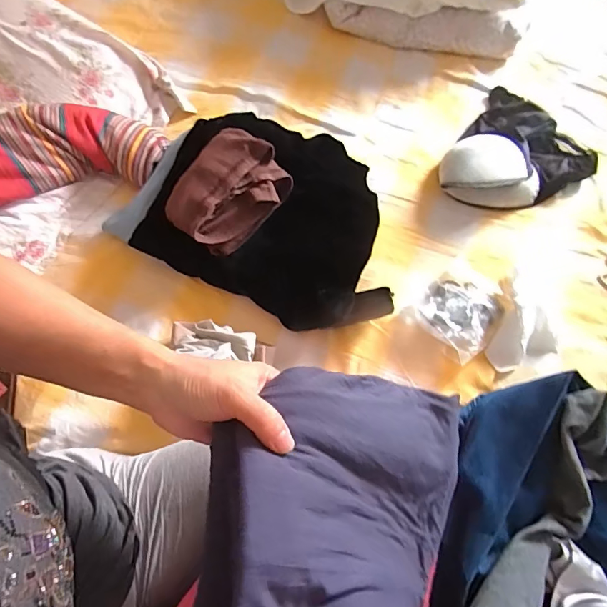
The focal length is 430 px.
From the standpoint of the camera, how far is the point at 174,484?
41.5cm

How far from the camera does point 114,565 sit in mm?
348

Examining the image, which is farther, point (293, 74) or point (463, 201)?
point (293, 74)

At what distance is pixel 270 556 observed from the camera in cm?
25.5

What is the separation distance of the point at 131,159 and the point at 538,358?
63.4 cm

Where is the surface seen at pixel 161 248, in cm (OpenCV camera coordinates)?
(-19.5, -7.5, 58.4)

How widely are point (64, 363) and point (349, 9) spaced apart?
29.85 inches

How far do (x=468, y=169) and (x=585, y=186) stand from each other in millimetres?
201

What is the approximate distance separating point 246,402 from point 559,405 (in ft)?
1.212

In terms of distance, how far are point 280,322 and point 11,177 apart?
40.7 cm

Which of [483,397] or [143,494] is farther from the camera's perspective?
[483,397]

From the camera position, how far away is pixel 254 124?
63.8cm

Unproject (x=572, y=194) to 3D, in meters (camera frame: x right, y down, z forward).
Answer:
(0.418, -0.169, 0.672)

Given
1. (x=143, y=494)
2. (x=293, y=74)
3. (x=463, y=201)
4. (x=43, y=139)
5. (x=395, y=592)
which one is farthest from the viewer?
(x=293, y=74)

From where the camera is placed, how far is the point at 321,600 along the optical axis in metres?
0.266

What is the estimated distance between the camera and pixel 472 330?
1.864 feet

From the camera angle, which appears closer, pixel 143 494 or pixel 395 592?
pixel 395 592

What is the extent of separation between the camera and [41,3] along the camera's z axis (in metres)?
0.666

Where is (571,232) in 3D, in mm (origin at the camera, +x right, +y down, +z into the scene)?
(407, -107, 654)

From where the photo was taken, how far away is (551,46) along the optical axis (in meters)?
0.794

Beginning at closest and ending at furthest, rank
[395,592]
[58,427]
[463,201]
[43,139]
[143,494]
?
[395,592] → [143,494] → [58,427] → [43,139] → [463,201]

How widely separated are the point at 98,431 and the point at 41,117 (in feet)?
1.398

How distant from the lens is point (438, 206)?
2.201 feet
